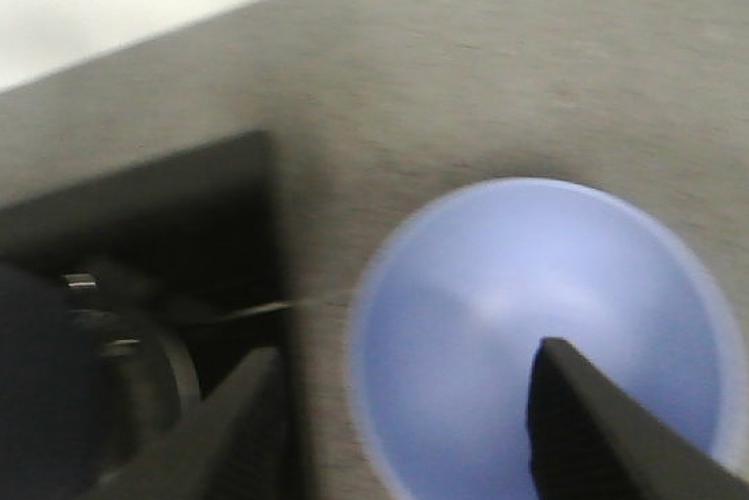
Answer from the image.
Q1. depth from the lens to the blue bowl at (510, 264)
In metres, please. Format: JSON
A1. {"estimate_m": 0.330}

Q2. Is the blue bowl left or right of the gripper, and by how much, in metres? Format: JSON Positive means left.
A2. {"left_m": -0.051}

